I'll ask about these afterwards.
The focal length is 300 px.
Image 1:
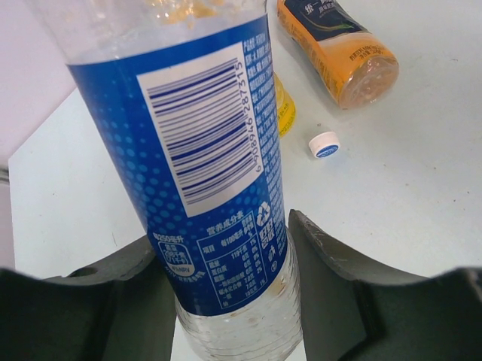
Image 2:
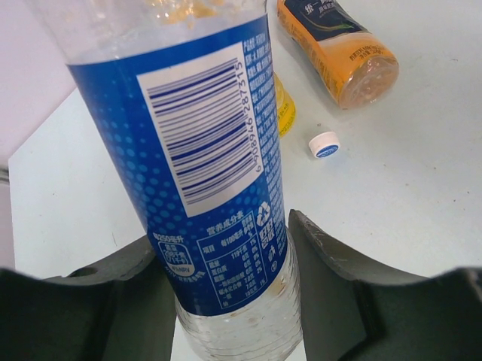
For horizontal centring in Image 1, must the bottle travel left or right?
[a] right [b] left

[b]

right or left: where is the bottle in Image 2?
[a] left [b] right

[b]

